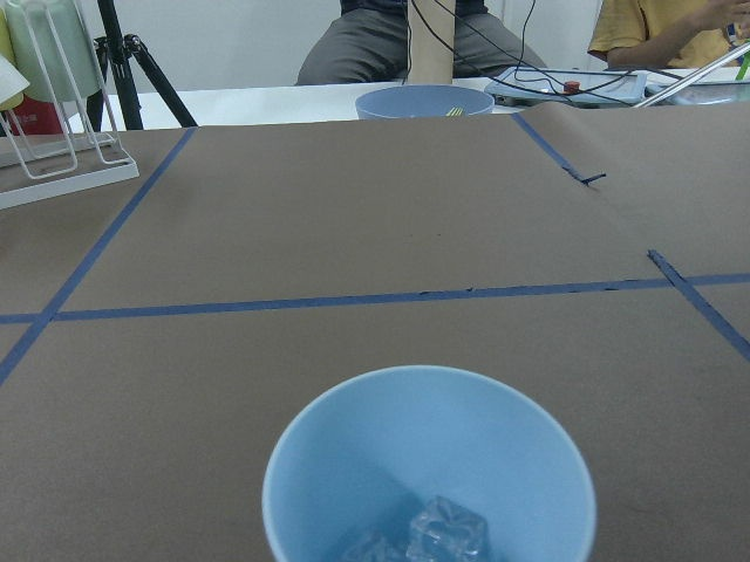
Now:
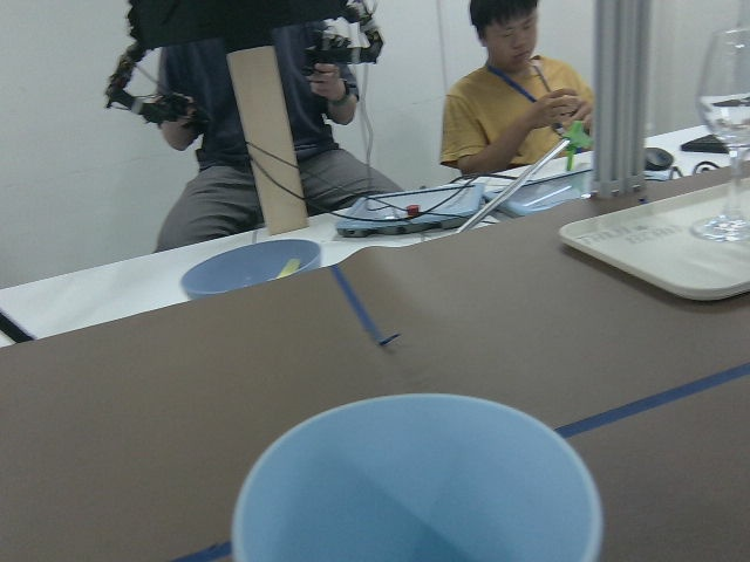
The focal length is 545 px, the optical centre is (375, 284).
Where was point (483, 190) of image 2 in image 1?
[645, 82]
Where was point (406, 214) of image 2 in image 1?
[563, 90]
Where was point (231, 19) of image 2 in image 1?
out of view
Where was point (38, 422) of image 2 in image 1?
[267, 184]
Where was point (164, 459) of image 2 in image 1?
[396, 228]
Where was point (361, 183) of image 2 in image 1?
[508, 54]
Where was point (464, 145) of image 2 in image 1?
[620, 36]
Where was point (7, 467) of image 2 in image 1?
[253, 211]
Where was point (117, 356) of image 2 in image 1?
[320, 150]
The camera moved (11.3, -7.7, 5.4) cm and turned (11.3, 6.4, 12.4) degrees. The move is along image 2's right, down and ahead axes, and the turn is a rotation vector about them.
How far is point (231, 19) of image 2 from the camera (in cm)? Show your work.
Match in image 1: out of view, so can't triangulate
Depth by eye ~ 109.0 cm
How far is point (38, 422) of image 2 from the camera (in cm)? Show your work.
Match in image 1: (267, 184)
Lens distortion: small
Without the rotation = (267, 184) rotated by (-11.3, -6.4, -12.4) degrees = (196, 323)
Shift in x = 196 - 38 = 158 px
Pixels from centre = 196 - 375 = -179 px
Depth = (focal length * move right - pixels from centre * move ahead) / shift = (545 * 11.3 - (-179) * 5.4) / 158 = (6158.5 - (-966.6)) / 158 = 7125.1 / 158 = 45.1 cm
